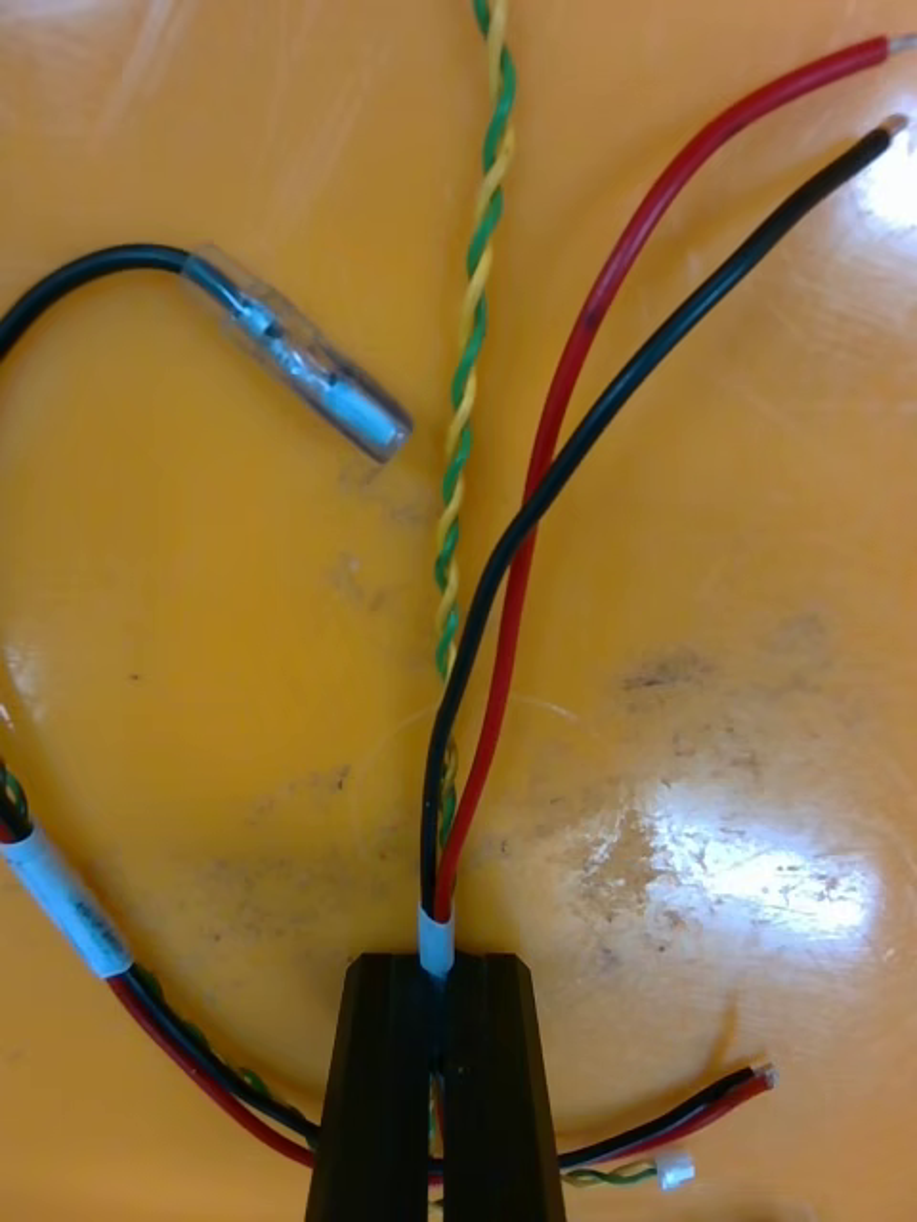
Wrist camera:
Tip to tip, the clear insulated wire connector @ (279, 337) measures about 23 millimetres.
